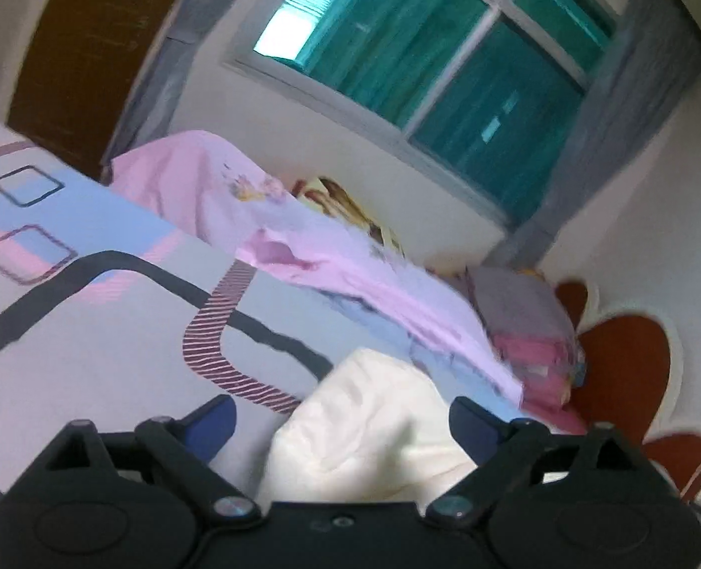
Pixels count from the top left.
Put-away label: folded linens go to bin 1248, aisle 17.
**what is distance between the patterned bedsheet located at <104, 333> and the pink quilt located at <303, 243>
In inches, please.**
13.4 inches.

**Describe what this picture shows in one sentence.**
A black gripper holds a cream-coloured cloth over a bed with a patterned sheet, with pink fabric and folded bedding along the far side.

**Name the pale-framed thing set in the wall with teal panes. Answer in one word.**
Window

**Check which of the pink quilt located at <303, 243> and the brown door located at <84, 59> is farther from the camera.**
The brown door.

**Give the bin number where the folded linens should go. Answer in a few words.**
Bin 1248

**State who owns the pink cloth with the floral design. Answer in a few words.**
Can't tell from the photo.

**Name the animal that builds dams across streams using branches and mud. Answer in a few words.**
The beaver

